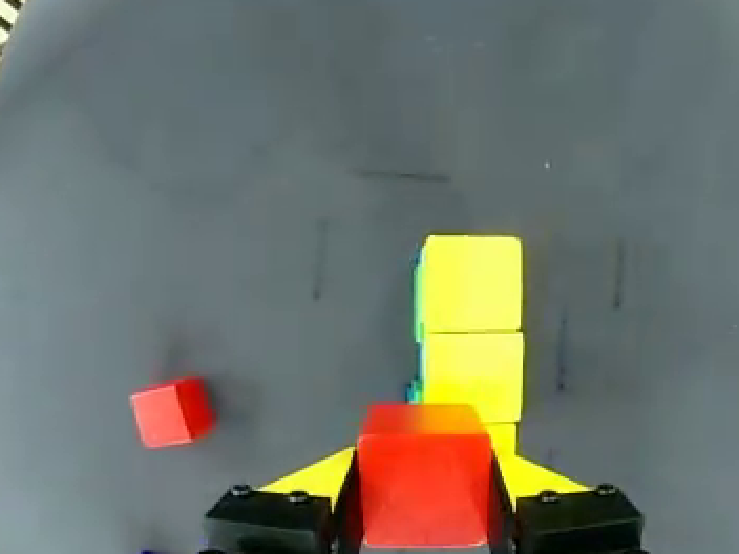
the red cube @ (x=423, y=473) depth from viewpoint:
97 millimeters
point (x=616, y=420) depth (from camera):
209 millimeters
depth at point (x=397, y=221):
224 millimeters
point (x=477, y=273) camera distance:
135 millimeters
